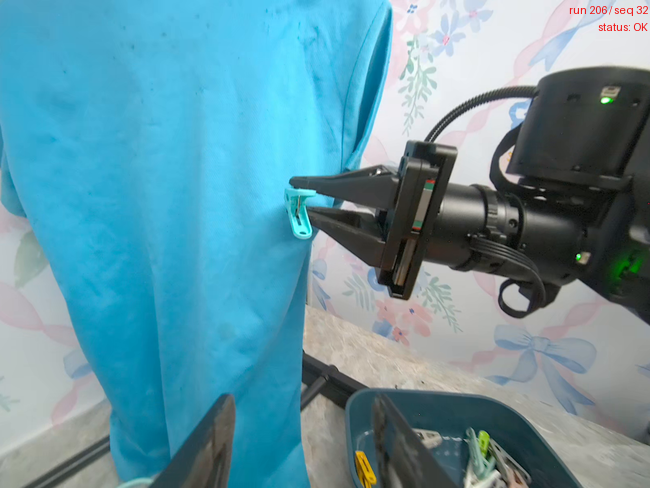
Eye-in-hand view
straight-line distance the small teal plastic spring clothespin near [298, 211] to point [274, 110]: 10.8cm.
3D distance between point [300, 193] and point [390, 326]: 61.4cm.
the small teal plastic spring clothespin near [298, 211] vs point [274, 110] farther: Point [274, 110].
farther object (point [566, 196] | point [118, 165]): Point [118, 165].
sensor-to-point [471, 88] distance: 53.7cm.
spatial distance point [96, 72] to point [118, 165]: 8.7cm.
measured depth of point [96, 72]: 26.5cm.
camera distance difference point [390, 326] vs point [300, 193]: 53.5cm.
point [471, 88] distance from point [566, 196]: 44.0cm.
